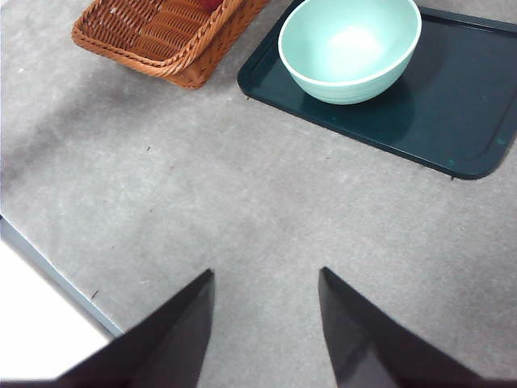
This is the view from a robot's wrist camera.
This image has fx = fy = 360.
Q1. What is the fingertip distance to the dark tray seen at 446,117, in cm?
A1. 27 centimetres from the fingertips.

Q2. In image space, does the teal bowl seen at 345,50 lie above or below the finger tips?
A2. In the photo, the teal bowl seen at 345,50 is above the finger tips.

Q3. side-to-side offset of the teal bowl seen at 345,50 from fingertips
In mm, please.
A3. It's 81 millimetres to the right.

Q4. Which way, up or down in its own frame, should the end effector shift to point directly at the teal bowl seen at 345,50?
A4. Shift up.

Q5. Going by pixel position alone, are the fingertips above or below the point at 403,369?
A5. The fingertips appear above the point at 403,369 in the image.

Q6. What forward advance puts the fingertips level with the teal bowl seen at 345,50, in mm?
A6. 294 millimetres ahead.

